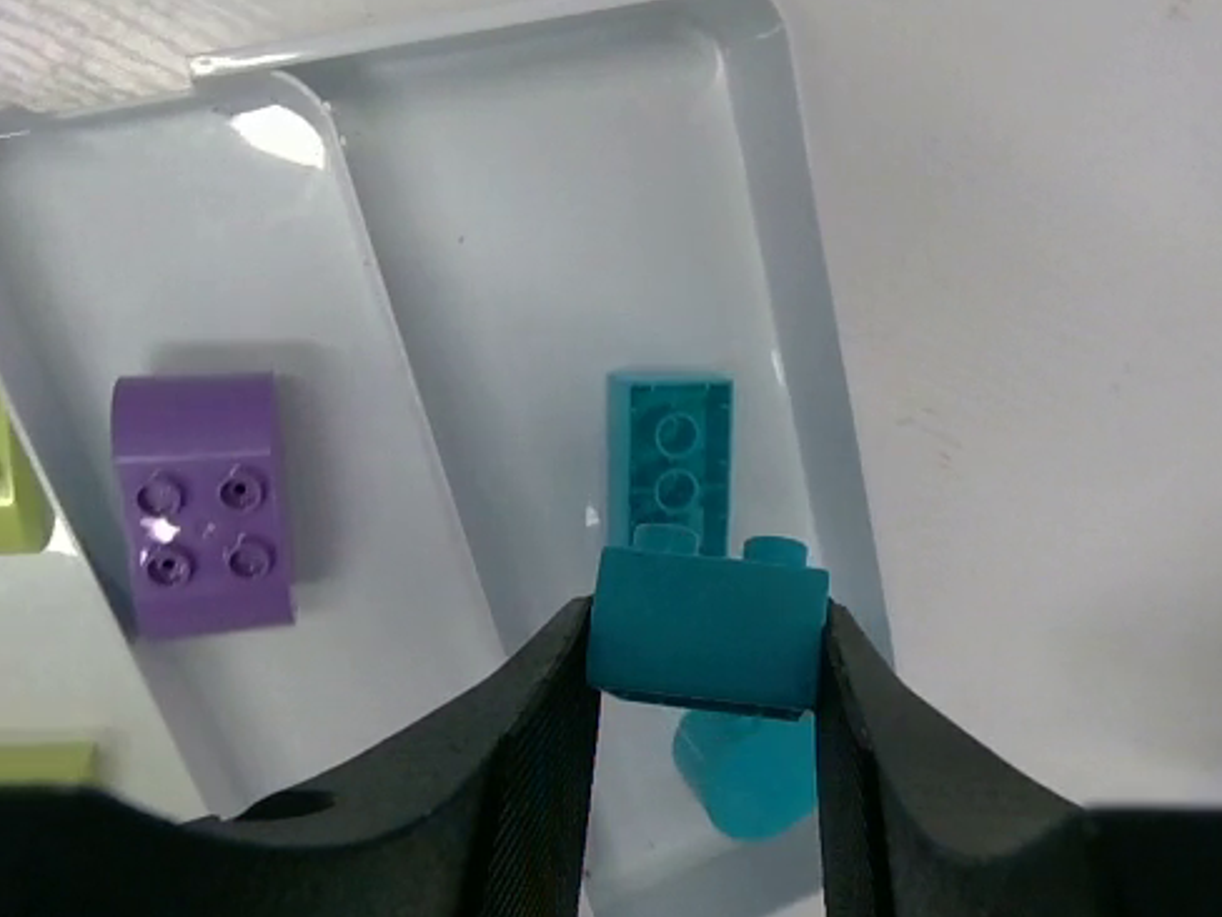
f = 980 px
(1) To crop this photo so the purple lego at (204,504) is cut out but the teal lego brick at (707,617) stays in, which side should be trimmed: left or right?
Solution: left
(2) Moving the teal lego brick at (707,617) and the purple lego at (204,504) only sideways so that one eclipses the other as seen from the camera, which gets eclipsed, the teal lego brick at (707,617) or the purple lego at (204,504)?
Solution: the purple lego
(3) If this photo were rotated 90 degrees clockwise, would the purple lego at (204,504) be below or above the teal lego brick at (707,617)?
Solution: above
